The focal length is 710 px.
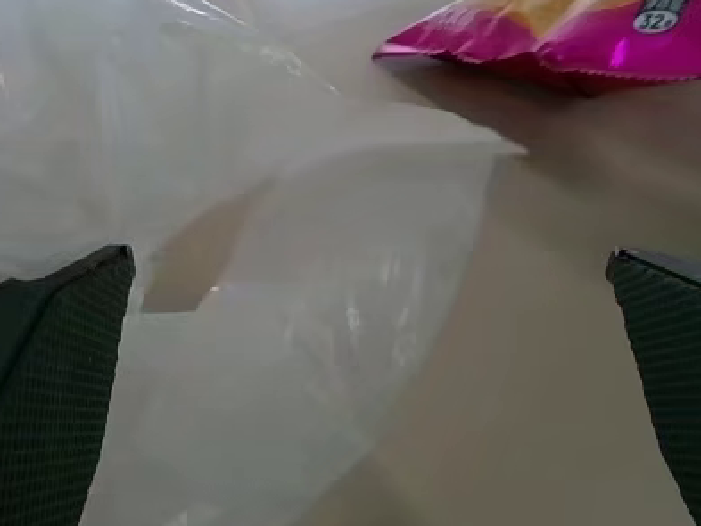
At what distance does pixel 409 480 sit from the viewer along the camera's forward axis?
0.135 meters

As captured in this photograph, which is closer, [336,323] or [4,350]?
[4,350]

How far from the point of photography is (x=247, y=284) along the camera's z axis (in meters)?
0.167

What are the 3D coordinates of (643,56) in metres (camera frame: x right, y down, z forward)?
(0.093, -0.066, 0.227)

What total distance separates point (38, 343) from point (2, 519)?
0.016m

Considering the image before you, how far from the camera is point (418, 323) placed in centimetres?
16.2

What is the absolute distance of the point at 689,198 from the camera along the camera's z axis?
22.3cm

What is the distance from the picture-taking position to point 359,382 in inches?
5.83

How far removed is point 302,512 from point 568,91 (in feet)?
0.700

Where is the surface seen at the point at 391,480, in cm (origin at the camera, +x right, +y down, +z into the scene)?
(0.8, 4.0, 13.5)

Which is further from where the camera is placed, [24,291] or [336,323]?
[336,323]

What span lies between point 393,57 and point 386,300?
0.164 m

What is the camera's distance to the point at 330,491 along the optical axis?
0.432 feet

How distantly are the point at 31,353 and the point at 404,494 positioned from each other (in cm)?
8.4

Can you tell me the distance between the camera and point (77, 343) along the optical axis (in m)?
0.079

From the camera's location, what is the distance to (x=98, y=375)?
87 millimetres

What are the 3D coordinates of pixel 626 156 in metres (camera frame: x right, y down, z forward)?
(0.093, -0.036, 0.244)

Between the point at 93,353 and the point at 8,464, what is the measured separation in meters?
0.024

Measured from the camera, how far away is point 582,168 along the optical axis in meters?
0.234

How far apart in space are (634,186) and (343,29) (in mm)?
156
